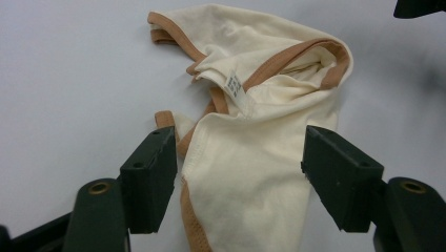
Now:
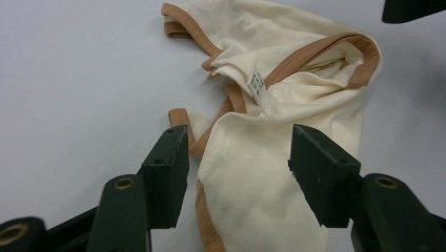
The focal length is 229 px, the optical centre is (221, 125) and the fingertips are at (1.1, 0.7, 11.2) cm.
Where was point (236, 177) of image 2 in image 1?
[217, 173]
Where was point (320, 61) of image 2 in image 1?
[298, 64]
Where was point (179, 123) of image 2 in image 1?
[164, 125]
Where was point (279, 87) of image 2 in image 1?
[257, 89]
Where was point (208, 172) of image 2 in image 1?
[192, 169]
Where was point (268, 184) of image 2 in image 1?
[247, 178]
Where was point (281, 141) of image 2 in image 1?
[259, 138]
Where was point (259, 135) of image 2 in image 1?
[238, 134]
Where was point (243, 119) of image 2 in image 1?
[223, 118]
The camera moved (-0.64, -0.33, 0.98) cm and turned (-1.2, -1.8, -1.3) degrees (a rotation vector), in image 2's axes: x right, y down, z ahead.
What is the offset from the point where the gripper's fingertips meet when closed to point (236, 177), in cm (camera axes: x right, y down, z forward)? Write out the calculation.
Same point in image 1: (217, 173)
Lens distortion: small
Corrected for the turn = (217, 173) rotated by (1.2, 1.8, 1.3) degrees = (223, 168)
Shift in x = 223 - 236 = -13 px
Pixels from centre = 223 - 221 = 2 px
Depth = (focal length * move right - pixels from centre * move ahead) / shift = (229 * (-0.64) - 2 * 0.98) / (-13) = (-146.56 - 1.96) / (-13) = -148.52 / (-13) = 11.4 cm
Right of the camera = (x - centre x) * depth / focal length = (236 - 221) * 11.4 / 229 = 0.7 cm
Down from the camera = (y - centre y) * depth / focal length = (177 - 125) * 11.4 / 229 = 2.6 cm
From the fingertips = (right, down, depth) - fingertips = (0.7, 2.6, 11.4) - (1.1, 0.7, 11.2) = (-0.4, 1.9, 0.2) cm
Between the fingers? no
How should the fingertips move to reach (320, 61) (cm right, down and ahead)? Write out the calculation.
Same point in image 1: (298, 64)
Lens distortion: small
Corrected for the turn = (298, 64) rotated by (1.2, 1.8, 1.3) degrees = (308, 60)
Shift in x = 308 - 320 = -12 px
Pixels from centre = 308 - 221 = 87 px
Depth = (focal length * move right - pixels from centre * move ahead) / shift = (229 * (-0.64) - 87 * 0.98) / (-12) = (-146.56 - 85.26) / (-12) = -231.82 / (-12) = 19.3 cm
Right of the camera = (x - centre x) * depth / focal length = (320 - 221) * 19.3 / 229 = 8.3 cm
Down from the camera = (y - centre y) * depth / focal length = (61 - 125) * 19.3 / 229 = -5.4 cm
From the fingertips = (right, down, depth) - fingertips = (8.3, -5.4, 19.3) - (1.1, 0.7, 11.2) = (7.2, -6.1, 8.1) cm
Between the fingers? no
